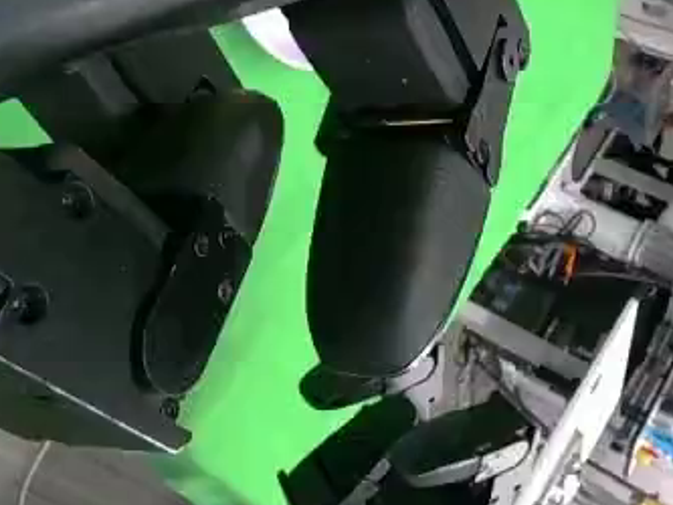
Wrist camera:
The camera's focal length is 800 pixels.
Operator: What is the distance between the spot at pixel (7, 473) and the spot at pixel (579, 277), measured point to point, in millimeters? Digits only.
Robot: 1970
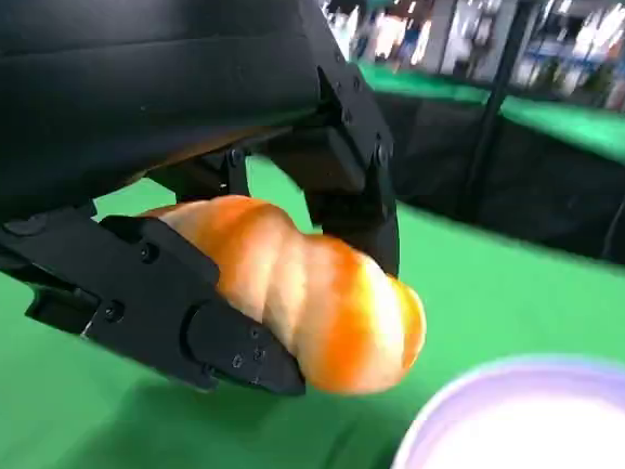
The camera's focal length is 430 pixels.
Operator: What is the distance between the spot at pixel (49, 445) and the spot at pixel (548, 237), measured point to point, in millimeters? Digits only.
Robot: 761
